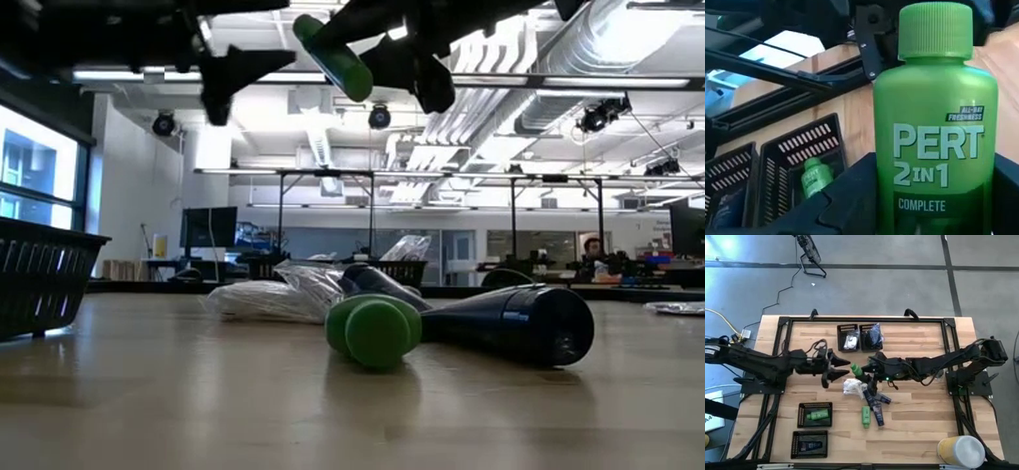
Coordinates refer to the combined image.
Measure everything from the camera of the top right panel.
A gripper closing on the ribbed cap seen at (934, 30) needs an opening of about 1.5 cm.
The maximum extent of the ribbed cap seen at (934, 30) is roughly 2.1 cm.
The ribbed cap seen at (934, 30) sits 8.4 cm from the camera.
